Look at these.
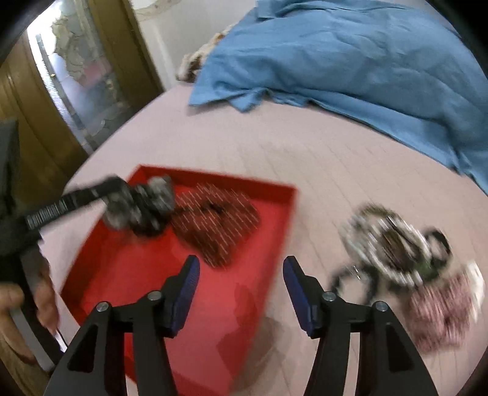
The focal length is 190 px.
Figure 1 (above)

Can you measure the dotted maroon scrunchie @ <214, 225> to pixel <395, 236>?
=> About 17.9 cm.
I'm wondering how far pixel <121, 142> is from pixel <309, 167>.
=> About 48.3 cm.
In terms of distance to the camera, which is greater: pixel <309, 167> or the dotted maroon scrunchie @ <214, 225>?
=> Pixel <309, 167>.
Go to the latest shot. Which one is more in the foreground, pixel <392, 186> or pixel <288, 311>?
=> Pixel <288, 311>.
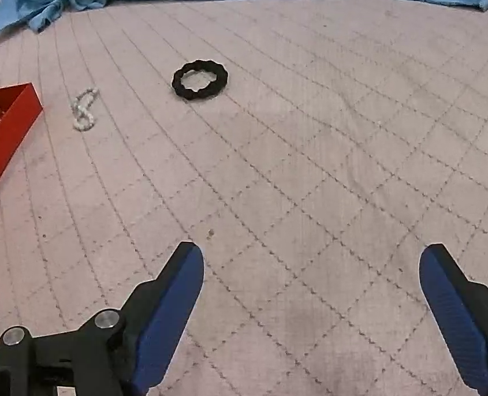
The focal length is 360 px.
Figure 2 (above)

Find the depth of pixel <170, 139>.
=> About 28.3 cm.
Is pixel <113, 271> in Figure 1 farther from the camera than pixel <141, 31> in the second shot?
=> No.
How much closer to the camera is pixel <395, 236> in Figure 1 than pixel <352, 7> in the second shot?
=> 26.1 cm.
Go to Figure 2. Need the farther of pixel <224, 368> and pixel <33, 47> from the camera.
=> Pixel <33, 47>.
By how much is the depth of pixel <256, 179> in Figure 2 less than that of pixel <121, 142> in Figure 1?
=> 18.0 cm.
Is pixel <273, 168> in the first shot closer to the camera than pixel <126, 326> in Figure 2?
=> No.
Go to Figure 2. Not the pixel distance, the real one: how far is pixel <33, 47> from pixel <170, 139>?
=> About 39.9 cm.
